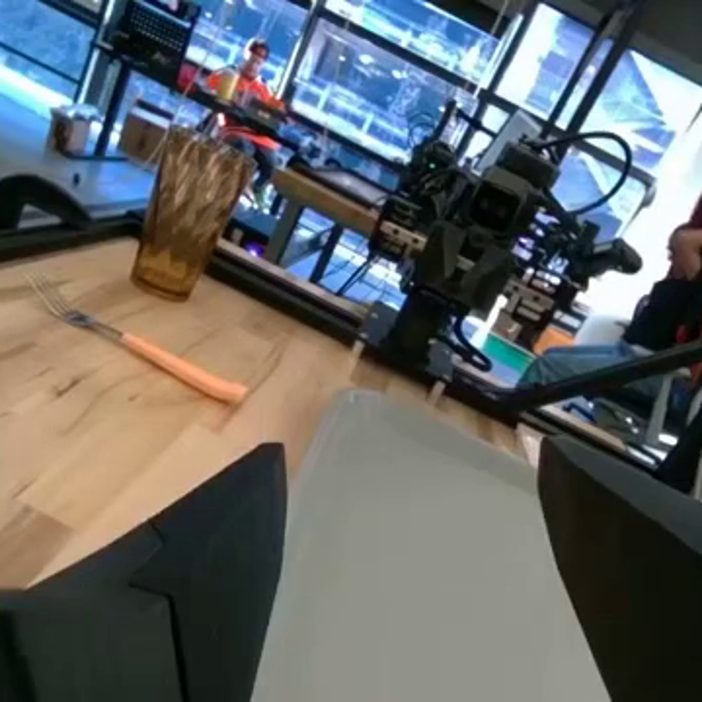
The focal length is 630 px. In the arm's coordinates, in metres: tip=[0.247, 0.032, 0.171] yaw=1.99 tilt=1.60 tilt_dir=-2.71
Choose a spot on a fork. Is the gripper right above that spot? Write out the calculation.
Fork: at (219, 389)
Where the gripper would land: below the image
Gap right in the image ≈ -0.049 m
Gap up in the image ≈ 0.372 m
Image right, in the arm's axes = (cos(yaw), sin(yaw)) = (cos(1.99), sin(1.99)) = (-0.407, 0.913)
Image up, in the arm's axes = (-sin(yaw), cos(yaw)) = (-0.913, -0.407)
Move = gap right · image right + gap up · image up = -0.049 · (-0.407, 0.913) + 0.372 · (-0.913, -0.407) = (-0.320, -0.196) m
New position = tip + move = (0.247, 0.032) + (-0.320, -0.196) = (-0.073, -0.164) m
Length of the move = √((-0.320)² + (-0.196)²) = 0.375 m
Lined up (within 0.02 m)? 0.375 ≥ 0.02, so no
